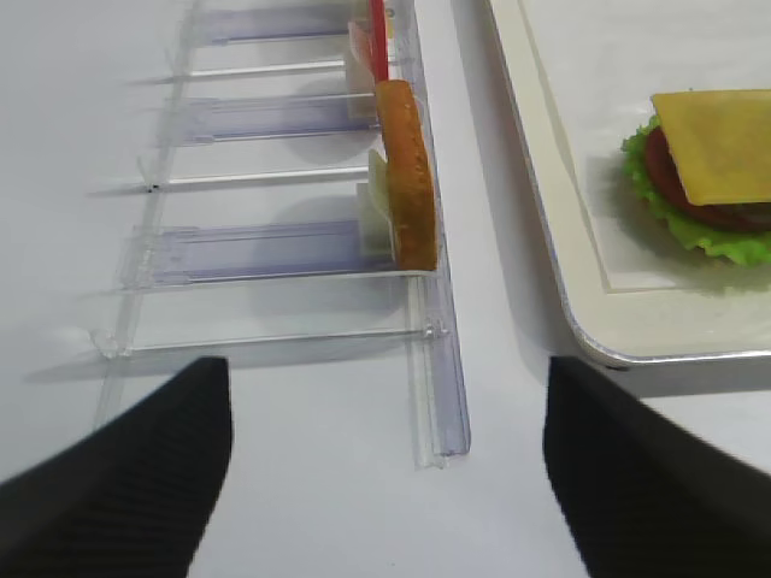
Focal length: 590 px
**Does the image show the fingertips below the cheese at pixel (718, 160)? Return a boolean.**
True.

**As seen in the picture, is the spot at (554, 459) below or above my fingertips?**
The spot at (554, 459) appears below the fingertips in the picture.

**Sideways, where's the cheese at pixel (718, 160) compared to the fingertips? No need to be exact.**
The side offset from the fingertips to the cheese at pixel (718, 160) works out to 7 in to the right.

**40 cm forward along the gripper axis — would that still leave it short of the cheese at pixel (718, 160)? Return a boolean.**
false

